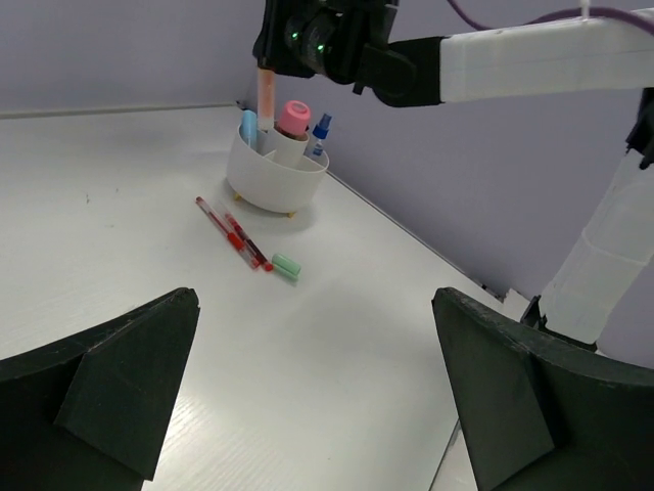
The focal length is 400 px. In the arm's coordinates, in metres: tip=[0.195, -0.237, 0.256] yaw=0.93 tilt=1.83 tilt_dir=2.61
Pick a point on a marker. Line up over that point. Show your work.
Marker: at (232, 237)
Spot straight below the gripper: below the image
Error right in the image ~ -0.040 m
Error up in the image ~ 0.340 m
Image right, in the arm's axes = (cos(yaw), sin(yaw)) = (cos(0.93), sin(0.93)) = (0.598, 0.802)
Image up, in the arm's axes = (-sin(yaw), cos(yaw)) = (-0.802, 0.598)
Move = error right * image right + error up * image up = -0.040 * (0.598, 0.802) + 0.340 * (-0.802, 0.598) = (-0.297, 0.171) m
Goal = tip + move = (0.195, -0.237) + (-0.297, 0.171) = (-0.102, -0.066) m
Distance to move = sqrt((-0.297)**2 + 0.171**2) = 0.343 m
Lined up to begin with (within 0.02 m)? 0.343 >= 0.02, so no
